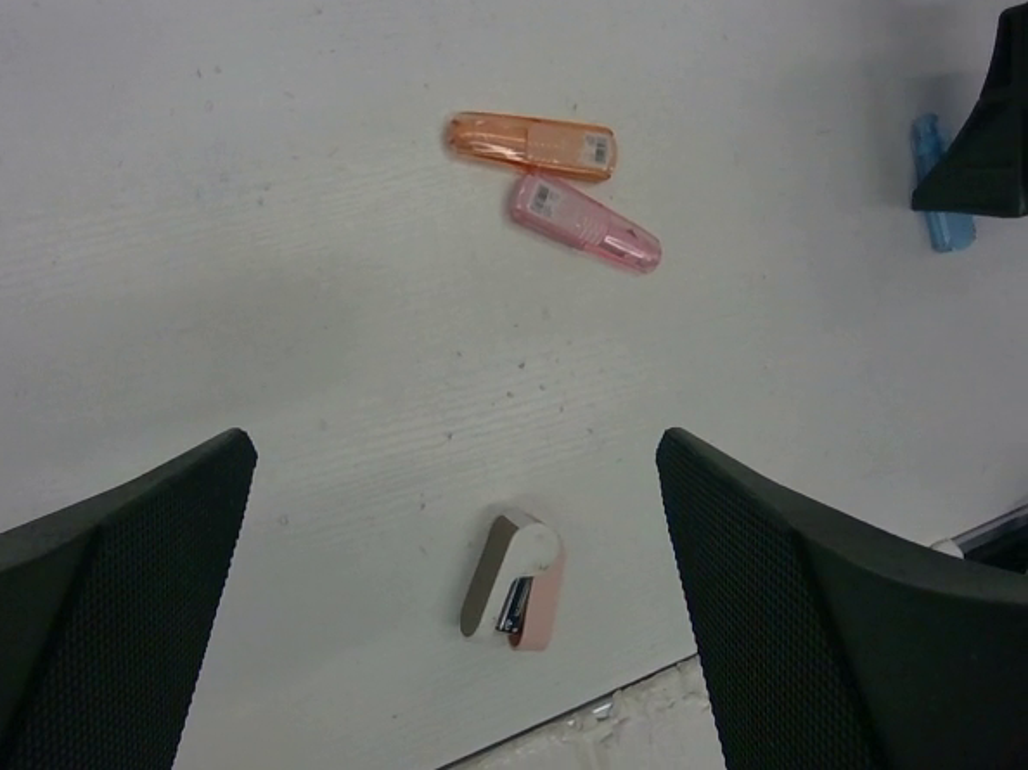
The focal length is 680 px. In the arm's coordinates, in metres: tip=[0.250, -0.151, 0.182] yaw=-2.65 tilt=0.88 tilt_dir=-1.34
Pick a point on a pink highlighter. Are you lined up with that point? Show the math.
Pink highlighter: at (546, 206)
Spot straight below the gripper: (350, 410)
Error right in the picture ≈ 0.090 m
Error up in the picture ≈ 0.098 m
Picture right, in the arm's axes = (cos(yaw), sin(yaw)) = (cos(-2.65), sin(-2.65)) = (-0.882, -0.472)
Picture up, in the arm's axes = (-sin(yaw), cos(yaw)) = (0.472, -0.882)
Move = error right × picture right + error up × picture up = 0.090 × (-0.882, -0.472) + 0.098 × (0.472, -0.882) = (-0.033, -0.129) m
Target = tip + move = (0.250, -0.151) + (-0.033, -0.129) = (0.217, -0.280) m
Distance to move = √((-0.033)² + (-0.129)²) = 0.133 m
Lined up (within 0.02 m)? 0.133 ≥ 0.02, so no
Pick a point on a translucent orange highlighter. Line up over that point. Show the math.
Translucent orange highlighter: at (580, 151)
Spot straight below the gripper: (350, 410)
Error right in the picture ≈ 0.107 m
Error up in the picture ≈ 0.126 m
Picture right, in the arm's axes = (cos(yaw), sin(yaw)) = (cos(-2.65), sin(-2.65)) = (-0.882, -0.472)
Picture up, in the arm's axes = (-sin(yaw), cos(yaw)) = (0.472, -0.882)
Move = error right × picture right + error up × picture up = 0.107 × (-0.882, -0.472) + 0.126 × (0.472, -0.882) = (-0.035, -0.162) m
Target = tip + move = (0.250, -0.151) + (-0.035, -0.162) = (0.215, -0.313) m
Distance to move = √((-0.035)² + (-0.162)²) = 0.166 m
Already lined up (within 0.02 m)? 0.166 ≥ 0.02, so no
